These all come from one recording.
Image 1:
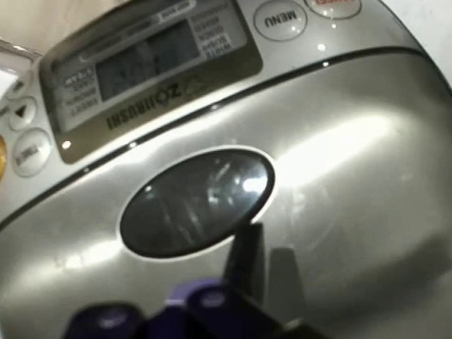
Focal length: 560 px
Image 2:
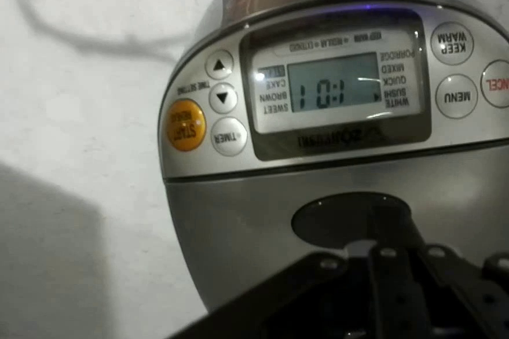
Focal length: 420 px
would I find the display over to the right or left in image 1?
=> Left.
